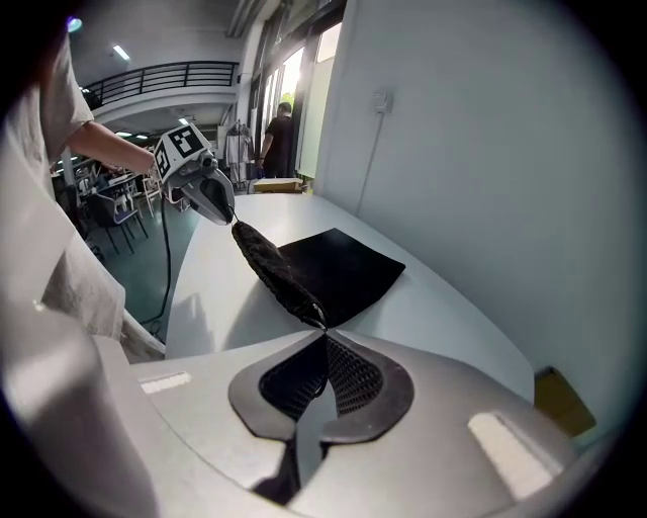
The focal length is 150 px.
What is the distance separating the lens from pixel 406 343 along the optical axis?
0.207 m

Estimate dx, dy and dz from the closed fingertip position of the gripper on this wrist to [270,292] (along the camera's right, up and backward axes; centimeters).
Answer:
(-8.7, -1.3, -14.5)

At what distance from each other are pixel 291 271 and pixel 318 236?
16.4 cm

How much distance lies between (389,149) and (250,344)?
74.0cm

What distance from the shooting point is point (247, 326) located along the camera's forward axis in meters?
0.194

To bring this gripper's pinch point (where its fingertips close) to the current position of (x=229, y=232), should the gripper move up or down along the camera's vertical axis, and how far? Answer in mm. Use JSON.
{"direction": "up", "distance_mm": 117}

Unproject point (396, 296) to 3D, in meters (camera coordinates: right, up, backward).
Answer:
(0.147, -0.086, -0.287)

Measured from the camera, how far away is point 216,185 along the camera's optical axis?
24.8 centimetres

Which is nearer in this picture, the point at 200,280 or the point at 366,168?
the point at 200,280

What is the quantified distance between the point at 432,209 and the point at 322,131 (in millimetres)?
735

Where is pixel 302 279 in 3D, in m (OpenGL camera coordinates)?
(-0.041, -0.047, -0.280)

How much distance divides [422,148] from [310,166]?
1318 millimetres

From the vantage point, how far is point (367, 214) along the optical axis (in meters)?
0.694

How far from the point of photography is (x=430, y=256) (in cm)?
50.1

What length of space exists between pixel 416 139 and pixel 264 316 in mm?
697

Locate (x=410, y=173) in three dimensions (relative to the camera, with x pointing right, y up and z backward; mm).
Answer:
(320, 302, -482)

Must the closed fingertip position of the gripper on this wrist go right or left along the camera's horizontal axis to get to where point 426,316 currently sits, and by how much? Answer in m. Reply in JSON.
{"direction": "right", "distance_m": 0.206}

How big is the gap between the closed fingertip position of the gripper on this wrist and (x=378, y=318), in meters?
0.176

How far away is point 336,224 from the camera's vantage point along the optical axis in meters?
0.540

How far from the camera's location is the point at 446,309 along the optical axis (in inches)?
10.78

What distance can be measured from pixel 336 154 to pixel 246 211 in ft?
1.892

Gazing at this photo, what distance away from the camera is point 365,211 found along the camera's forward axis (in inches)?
27.52

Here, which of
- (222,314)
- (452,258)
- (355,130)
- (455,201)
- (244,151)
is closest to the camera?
(222,314)

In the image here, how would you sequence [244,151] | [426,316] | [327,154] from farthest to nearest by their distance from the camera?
[244,151]
[327,154]
[426,316]

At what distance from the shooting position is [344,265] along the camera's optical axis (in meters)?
0.336

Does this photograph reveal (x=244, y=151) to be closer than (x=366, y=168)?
No

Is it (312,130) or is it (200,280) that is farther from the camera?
(312,130)
